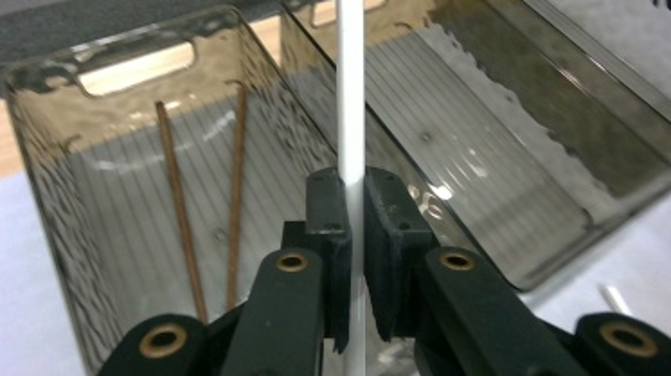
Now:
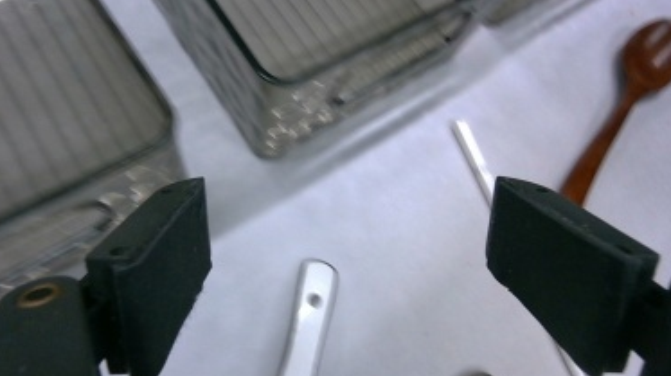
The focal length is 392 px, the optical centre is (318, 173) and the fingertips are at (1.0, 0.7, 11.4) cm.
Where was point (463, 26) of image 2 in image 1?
[617, 221]
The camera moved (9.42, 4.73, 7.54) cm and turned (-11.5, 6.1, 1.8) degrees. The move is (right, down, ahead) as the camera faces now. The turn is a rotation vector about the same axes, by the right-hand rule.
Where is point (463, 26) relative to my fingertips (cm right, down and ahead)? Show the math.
In image 1: (617, 221)
Lens distortion: small
Without the rotation = (617, 221) rotated by (11.5, -6.1, -1.8) degrees = (555, 133)
Parallax in y = 133 - 26 = 107 px
Pixels from centre = 133 - 173 = -40 px
Depth = (focal length * move down - pixels from centre * move ahead) / parallax = (392 * 4.73 - (-40) * 7.54) / 107 = (1854.16 - (-301.6)) / 107 = 2155.76 / 107 = 20.1 cm
Right of the camera = (x - centre x) * depth / focal length = (463 - 318) * 20.1 / 392 = 7.4 cm
Down from the camera = (y - centre y) * depth / focal length = (26 - 173) * 20.1 / 392 = -7.5 cm
From the fingertips = (right, down, depth) - fingertips = (7.4, -7.5, 20.1) - (1.0, 0.7, 11.4) = (6.4, -8.2, 8.7) cm
Between the fingers? no
